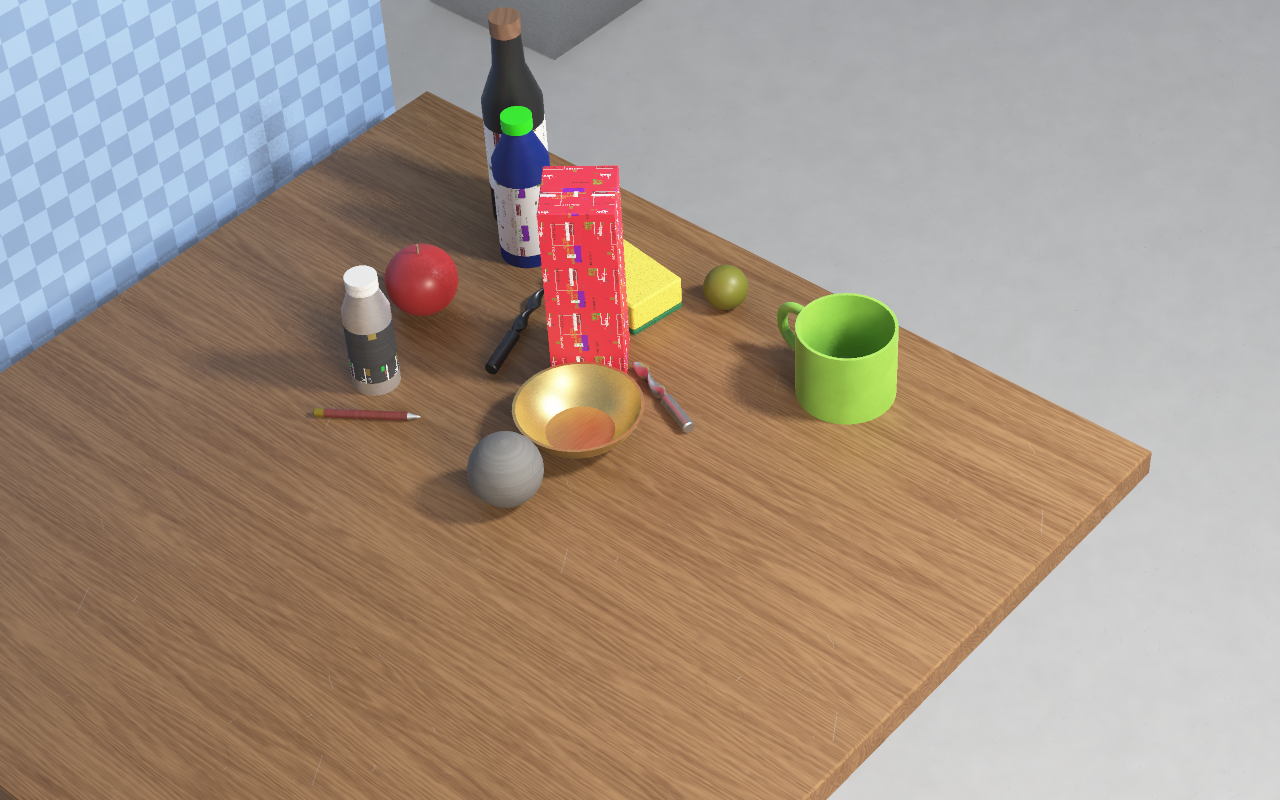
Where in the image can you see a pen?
[363, 414]

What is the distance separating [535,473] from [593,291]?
0.178 m

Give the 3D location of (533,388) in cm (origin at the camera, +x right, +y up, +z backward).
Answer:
(-9.6, 1.0, -217.7)

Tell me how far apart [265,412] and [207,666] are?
0.307 m

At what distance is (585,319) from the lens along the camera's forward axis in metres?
2.157

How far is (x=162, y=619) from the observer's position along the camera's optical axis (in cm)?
202.6

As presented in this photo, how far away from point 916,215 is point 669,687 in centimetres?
202.1

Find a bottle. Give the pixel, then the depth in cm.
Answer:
(518, 187), 227.9 cm

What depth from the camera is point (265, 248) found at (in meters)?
2.388

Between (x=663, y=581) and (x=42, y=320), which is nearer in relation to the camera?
(x=663, y=581)

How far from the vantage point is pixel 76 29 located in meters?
2.253

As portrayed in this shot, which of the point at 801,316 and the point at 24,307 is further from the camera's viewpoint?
the point at 24,307

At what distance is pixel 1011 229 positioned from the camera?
12.514 ft

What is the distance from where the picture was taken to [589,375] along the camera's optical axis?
2.190 metres

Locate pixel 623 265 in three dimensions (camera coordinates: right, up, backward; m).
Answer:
(-0.015, 0.122, -2.183)

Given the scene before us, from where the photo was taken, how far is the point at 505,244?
2.338m

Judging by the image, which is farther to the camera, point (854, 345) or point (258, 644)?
point (854, 345)

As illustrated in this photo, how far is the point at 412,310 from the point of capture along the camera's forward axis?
227.3 cm

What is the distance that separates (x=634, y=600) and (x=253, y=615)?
320 millimetres
